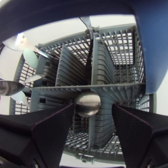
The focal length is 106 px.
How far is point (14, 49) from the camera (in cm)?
13.5
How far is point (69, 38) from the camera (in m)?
0.141
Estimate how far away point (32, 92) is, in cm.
14.5
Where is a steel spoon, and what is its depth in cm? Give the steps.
Position in the image: (87, 102)
Endpoints: (85, 92), (91, 115)
Size in the image = √((91 - 85)² + (115 - 92)²) = 24 px
Actual size ≈ 2.5 cm
Distance = focal length · actual size / size in the image = 106 · 2.5 / 24 = 11.0 cm
